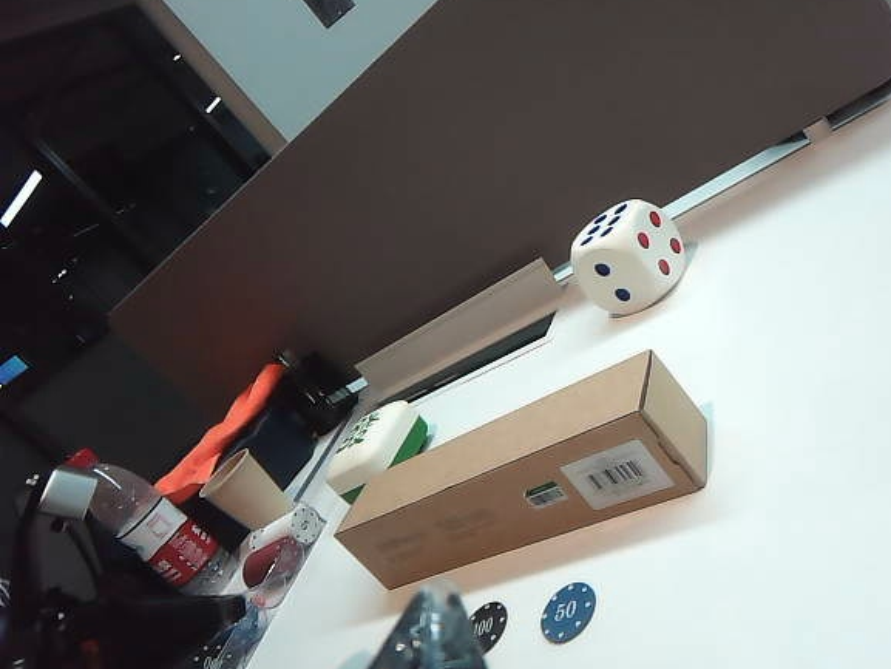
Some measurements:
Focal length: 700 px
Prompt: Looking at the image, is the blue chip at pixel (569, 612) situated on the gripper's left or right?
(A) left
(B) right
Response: B

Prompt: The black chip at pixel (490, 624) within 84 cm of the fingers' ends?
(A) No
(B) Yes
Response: B

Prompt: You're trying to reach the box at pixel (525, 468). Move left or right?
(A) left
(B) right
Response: B

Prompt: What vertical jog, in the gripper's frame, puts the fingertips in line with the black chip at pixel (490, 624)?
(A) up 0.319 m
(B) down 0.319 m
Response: B

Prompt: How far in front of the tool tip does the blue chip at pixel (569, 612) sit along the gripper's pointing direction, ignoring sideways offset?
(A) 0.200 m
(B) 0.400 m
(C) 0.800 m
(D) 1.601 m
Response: A

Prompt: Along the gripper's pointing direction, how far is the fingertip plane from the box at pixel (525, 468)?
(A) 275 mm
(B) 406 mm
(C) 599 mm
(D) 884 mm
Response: A

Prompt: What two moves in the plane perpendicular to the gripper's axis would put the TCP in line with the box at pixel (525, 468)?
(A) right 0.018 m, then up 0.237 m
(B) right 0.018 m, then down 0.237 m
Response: B

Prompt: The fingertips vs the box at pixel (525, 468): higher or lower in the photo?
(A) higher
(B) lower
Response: B

